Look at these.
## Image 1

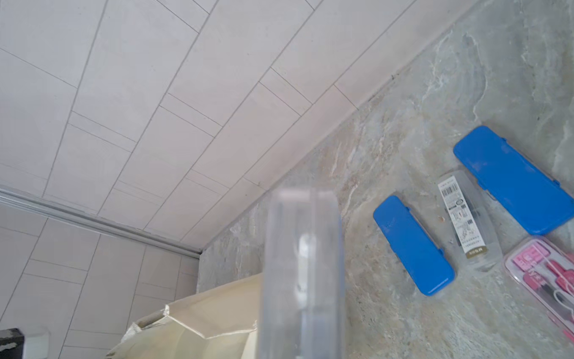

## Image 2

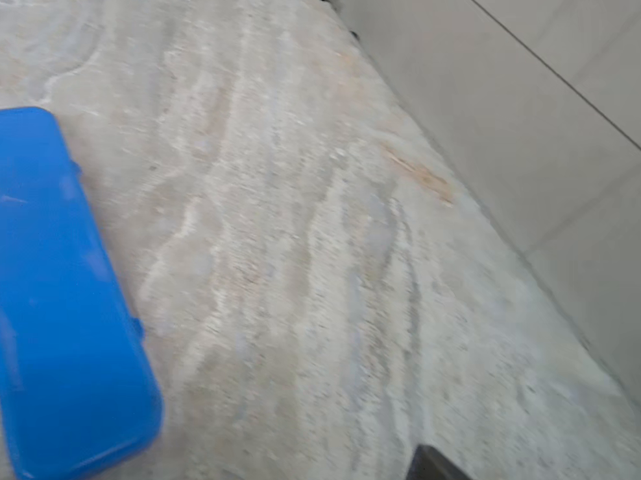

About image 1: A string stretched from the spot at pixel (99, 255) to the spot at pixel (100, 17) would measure 0.639 m.
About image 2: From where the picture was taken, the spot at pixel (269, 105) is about 0.291 m away.
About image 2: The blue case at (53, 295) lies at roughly 0.144 m from the camera.
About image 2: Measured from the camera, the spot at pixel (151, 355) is 0.164 m away.
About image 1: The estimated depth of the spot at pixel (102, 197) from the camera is 0.817 m.
